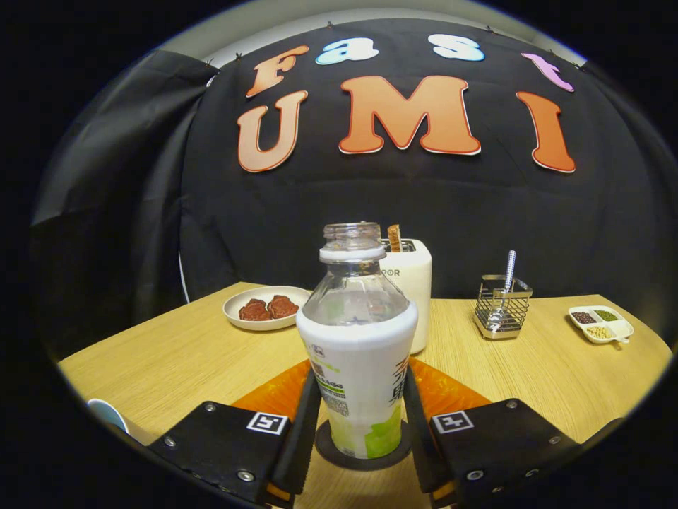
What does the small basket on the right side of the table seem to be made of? It seems to be made of metal wire.
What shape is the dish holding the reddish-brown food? Round or oval
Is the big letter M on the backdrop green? No, the big letter M is orange.
Order the orange mat at (448,392) and the plate at (268,325) by distance to the camera: which is closest? The orange mat
Which one is deeper in the image, the white toaster at (414,283) or the bottle at (359,353)? The white toaster
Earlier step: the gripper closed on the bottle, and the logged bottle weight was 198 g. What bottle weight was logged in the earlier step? The logged bottle weight was 198 g.
